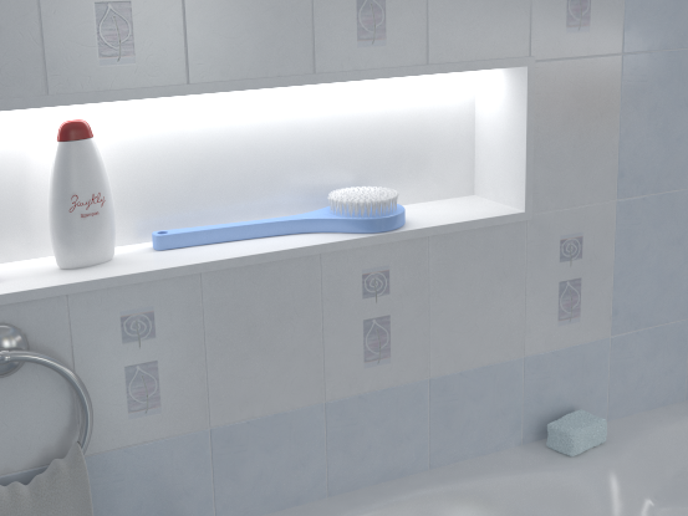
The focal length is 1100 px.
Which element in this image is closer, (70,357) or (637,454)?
(70,357)

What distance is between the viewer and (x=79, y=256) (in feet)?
6.75

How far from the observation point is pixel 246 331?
2169 millimetres

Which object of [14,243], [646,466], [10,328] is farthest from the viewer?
[646,466]

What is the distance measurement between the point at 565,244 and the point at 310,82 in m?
0.75

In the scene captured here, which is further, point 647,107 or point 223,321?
point 647,107

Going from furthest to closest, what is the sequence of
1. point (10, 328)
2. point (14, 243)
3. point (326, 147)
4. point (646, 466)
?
point (646, 466) > point (326, 147) > point (14, 243) > point (10, 328)

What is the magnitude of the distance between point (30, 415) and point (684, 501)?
1.43 metres

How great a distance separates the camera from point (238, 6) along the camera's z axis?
2004 mm

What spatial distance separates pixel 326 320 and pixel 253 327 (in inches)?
6.4

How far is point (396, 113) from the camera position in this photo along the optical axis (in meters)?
2.43

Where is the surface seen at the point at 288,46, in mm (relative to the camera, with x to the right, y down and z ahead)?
(-105, -397, 2067)

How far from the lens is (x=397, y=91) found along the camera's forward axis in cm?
242

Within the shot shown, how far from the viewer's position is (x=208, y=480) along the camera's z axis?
2.21m

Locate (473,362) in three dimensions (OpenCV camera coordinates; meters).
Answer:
(0.29, 0.23, 2.45)

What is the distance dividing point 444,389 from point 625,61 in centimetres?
83

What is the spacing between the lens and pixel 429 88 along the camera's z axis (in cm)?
245

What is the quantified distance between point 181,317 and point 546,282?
34.0 inches

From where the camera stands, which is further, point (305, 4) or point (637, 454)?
point (637, 454)

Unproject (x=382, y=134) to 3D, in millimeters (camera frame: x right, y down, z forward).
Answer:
(85, -271, 2424)

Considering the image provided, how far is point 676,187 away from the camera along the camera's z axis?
8.55 ft

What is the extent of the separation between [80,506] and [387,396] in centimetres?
69

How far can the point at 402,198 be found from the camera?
8.16 ft
